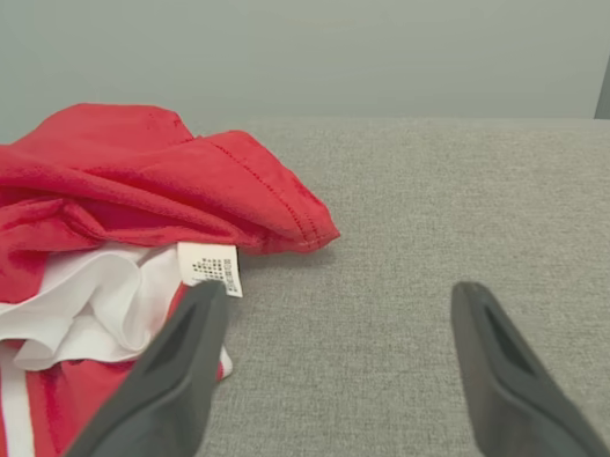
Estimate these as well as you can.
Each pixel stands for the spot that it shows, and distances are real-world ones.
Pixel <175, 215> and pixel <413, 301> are 4.4 inches apart.
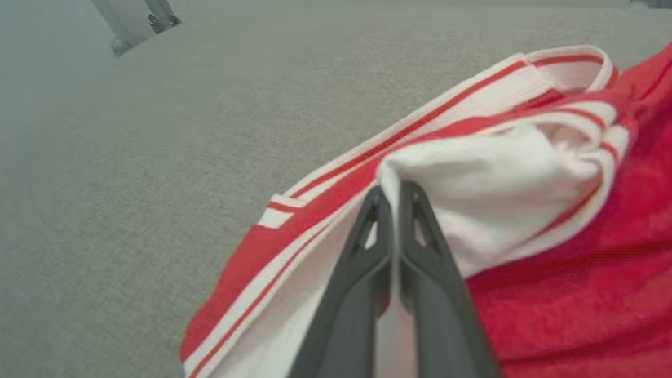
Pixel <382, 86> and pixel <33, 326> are 9.1 inches apart.
